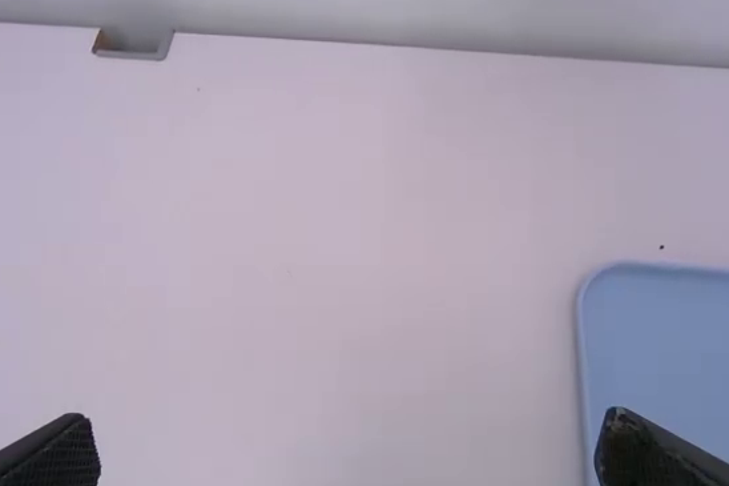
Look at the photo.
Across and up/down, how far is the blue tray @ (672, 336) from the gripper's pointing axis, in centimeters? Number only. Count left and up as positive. [-20.5, -11.6]
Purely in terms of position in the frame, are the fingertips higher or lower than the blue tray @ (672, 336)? lower
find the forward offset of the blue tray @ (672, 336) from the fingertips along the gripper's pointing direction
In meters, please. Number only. 0.197
